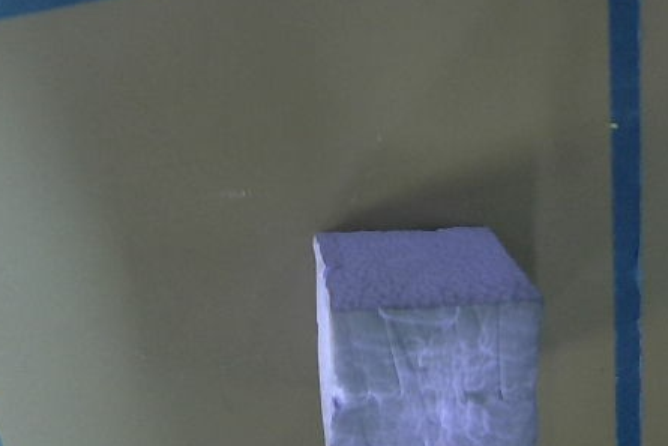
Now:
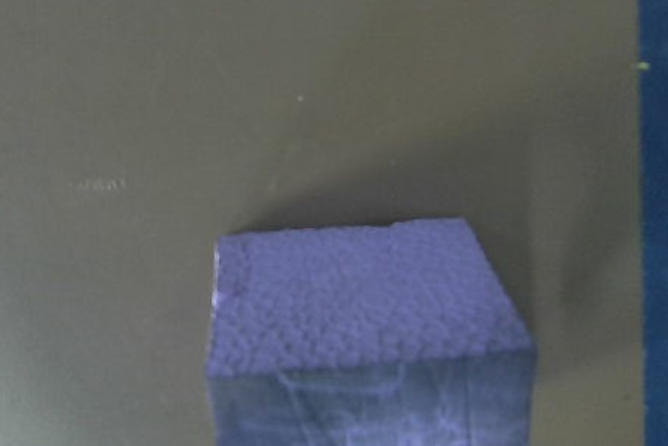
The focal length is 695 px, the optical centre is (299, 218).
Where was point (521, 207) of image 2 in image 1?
[528, 221]
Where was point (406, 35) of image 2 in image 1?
[453, 98]
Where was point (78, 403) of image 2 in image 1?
[196, 358]
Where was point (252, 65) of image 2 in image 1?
[348, 115]
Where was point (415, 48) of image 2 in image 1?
[459, 108]
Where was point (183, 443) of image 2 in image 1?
[270, 394]
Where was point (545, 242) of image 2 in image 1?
[544, 247]
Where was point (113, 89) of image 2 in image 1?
[251, 127]
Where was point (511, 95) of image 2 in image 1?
[523, 142]
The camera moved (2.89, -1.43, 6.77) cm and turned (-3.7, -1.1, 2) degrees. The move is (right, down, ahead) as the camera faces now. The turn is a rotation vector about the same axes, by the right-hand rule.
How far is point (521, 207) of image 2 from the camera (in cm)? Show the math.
Same point in image 1: (528, 221)
Lens distortion: small
Corrected for the turn = (528, 221) rotated by (3.7, 1.1, -2) degrees = (543, 168)
Parallax in y = 168 − 207 = -39 px
Pixels from centre = 168 − 218 = -50 px
Depth = (focal length × move down − pixels from centre × move ahead) ÷ parallax = (695 × (-1.43) − (-50) × 6.77) ÷ (-39) = (-993.85 − (-338.5)) ÷ (-39) = -655.35 ÷ (-39) = 16.8 cm
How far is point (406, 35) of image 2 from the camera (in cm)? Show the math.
Same point in image 1: (453, 98)
Lens distortion: small
Corrected for the turn = (453, 98) rotated by (3.7, 1.1, -2) degrees = (464, 45)
Parallax in x = 464 − 406 = 58 px
Pixels from centre = 464 − 299 = 165 px
Depth = (focal length × move right − pixels from centre × move ahead) ÷ parallax = (695 × 2.89 − 165 × 6.77) ÷ 58 = (2008.55 − 1117.05) ÷ 58 = 891.5 ÷ 58 = 15.4 cm
